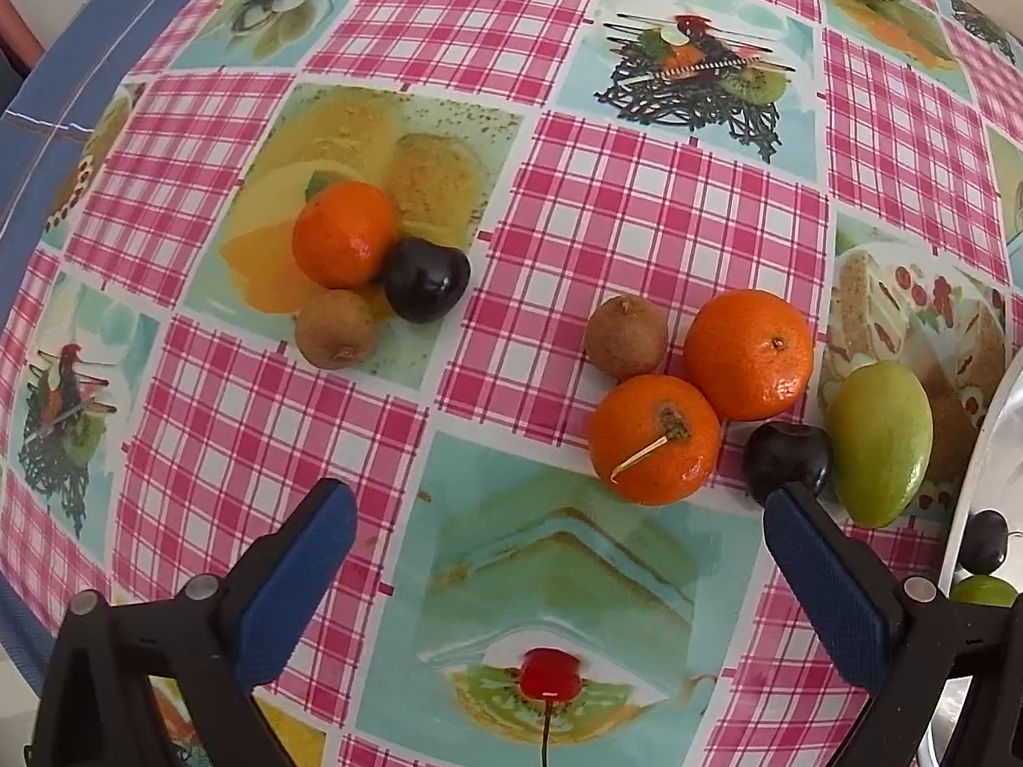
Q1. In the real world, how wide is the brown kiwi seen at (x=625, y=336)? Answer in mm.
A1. roughly 24 mm

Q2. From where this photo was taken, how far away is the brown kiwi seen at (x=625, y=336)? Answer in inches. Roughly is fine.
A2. roughly 5 in

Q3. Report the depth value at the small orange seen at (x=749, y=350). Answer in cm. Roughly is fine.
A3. roughly 13 cm

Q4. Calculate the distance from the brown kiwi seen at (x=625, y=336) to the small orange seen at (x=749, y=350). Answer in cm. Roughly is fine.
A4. roughly 4 cm

